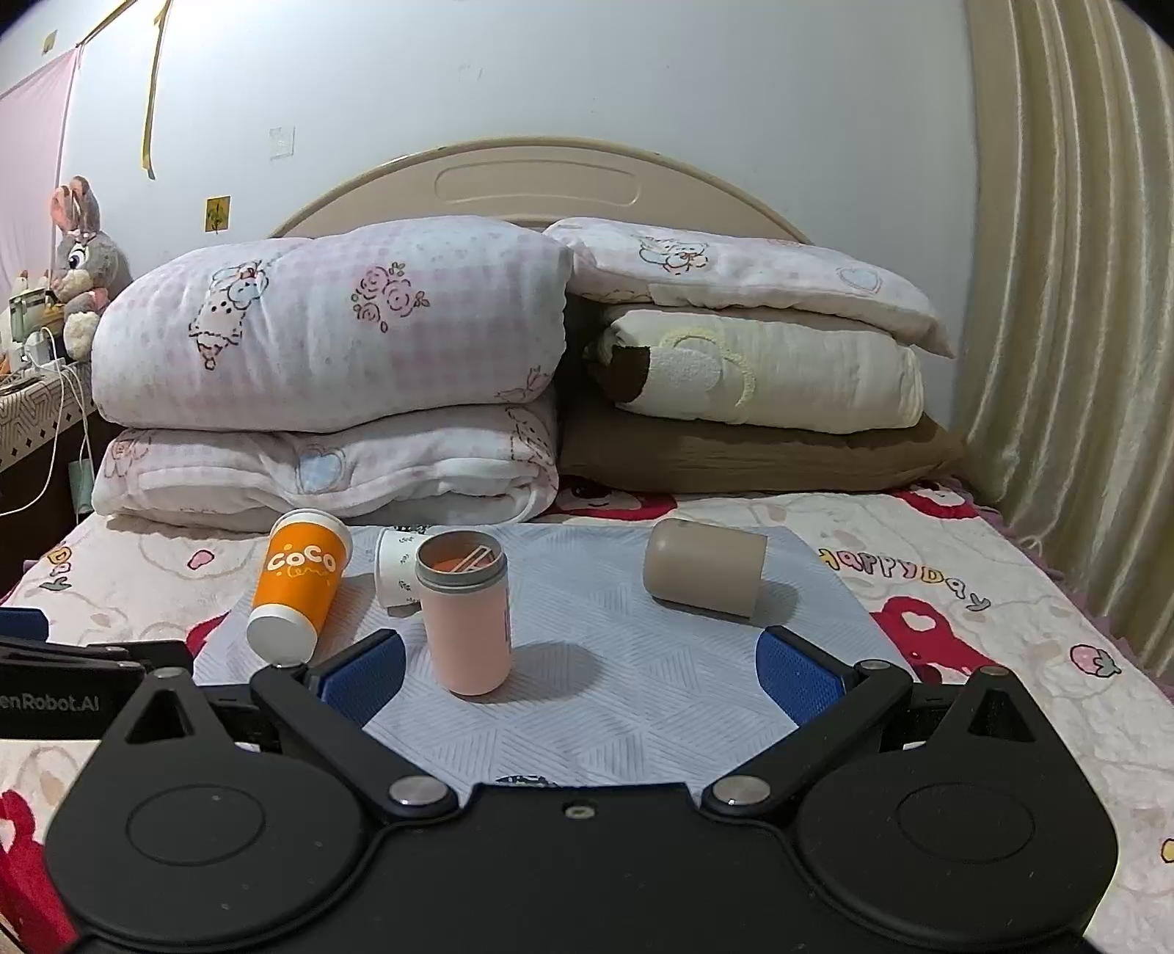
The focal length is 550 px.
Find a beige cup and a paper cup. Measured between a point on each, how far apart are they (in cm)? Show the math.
Beige cup: pixel (462, 591), depth ≈ 34.0 cm
Paper cup: pixel (307, 555), depth ≈ 43.8 cm
Gap across the image ≈ 16.4 cm
Depth gap = 43.8 − 34.0 = 9.8 cm
Straight-line distance = √(gap across the image² + depth gap²) = √(16.4² + 9.8²) = 19.1 cm
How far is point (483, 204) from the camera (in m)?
0.961
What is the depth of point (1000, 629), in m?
0.490
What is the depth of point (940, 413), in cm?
122.4
